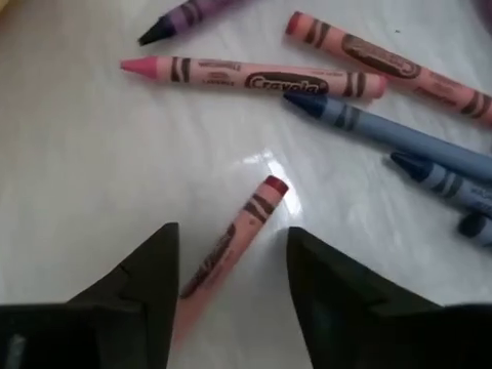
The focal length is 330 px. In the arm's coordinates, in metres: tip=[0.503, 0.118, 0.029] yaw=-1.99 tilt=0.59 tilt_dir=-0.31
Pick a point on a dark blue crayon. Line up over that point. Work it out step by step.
Dark blue crayon: pixel (487, 234)
Going straight down, the gripper lands at: (233, 242)
Offset right in the image ≈ 0.080 m
Offset up in the image ≈ 0.002 m
Image right, in the arm's axes = (cos(yaw), sin(yaw)) = (cos(-1.99), sin(-1.99)) = (-0.407, -0.913)
Image up, in the arm's axes = (-sin(yaw), cos(yaw)) = (0.913, -0.407)
Move = offset right × image right + offset up × image up = 0.080 × (-0.407, -0.913) + 0.002 × (0.913, -0.407) = (-0.031, -0.074) m
Target = tip + move = (0.503, 0.118) + (-0.031, -0.074) = (0.472, 0.044) m
Length of the move = √((-0.031)² + (-0.074)²) = 0.080 m
Lined up before moving (within 0.02 m)? 0.080 ≥ 0.02, so no
